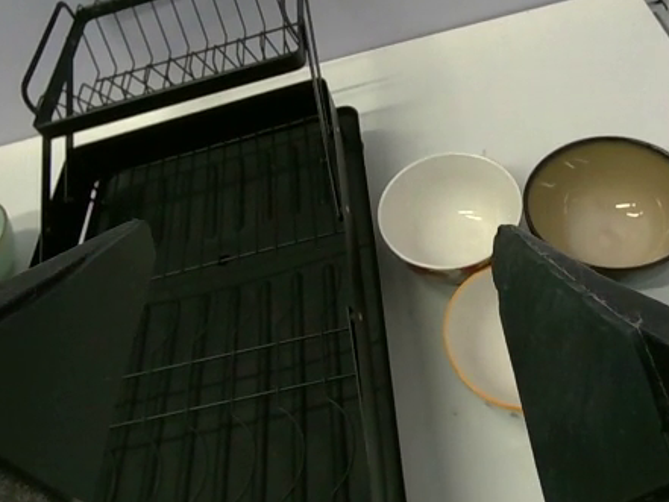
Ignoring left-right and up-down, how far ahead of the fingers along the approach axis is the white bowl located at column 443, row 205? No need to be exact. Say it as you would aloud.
twenty-three centimetres

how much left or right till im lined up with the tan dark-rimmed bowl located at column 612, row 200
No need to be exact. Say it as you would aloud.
right: twenty-two centimetres

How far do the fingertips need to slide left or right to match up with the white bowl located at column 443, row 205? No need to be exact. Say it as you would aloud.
right: nine centimetres

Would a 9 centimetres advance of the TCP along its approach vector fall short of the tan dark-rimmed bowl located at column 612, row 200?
yes

